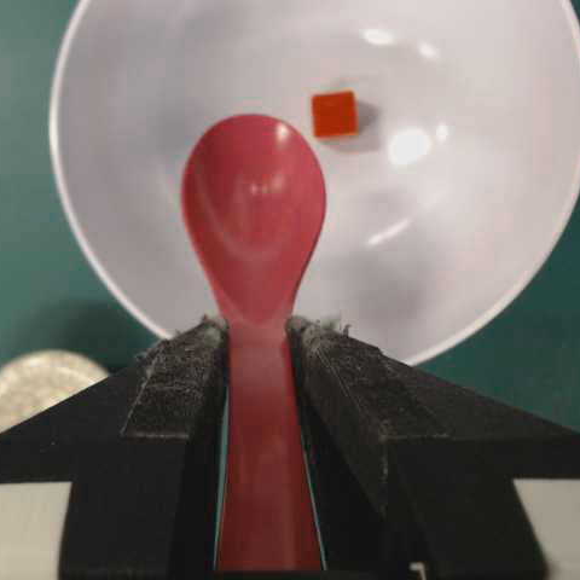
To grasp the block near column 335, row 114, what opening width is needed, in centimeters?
1.5 cm
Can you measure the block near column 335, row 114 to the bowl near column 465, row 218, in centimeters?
5.6 cm
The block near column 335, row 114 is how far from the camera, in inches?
10.4 in
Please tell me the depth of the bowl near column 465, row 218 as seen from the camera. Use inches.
9.7 in
